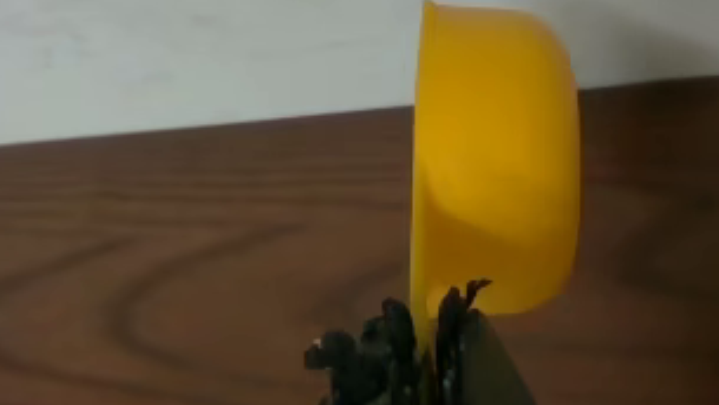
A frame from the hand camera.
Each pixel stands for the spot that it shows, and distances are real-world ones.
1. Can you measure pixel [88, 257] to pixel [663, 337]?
approx. 11.0 inches
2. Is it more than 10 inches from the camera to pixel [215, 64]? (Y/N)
Y
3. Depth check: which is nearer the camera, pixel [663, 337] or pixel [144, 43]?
pixel [663, 337]
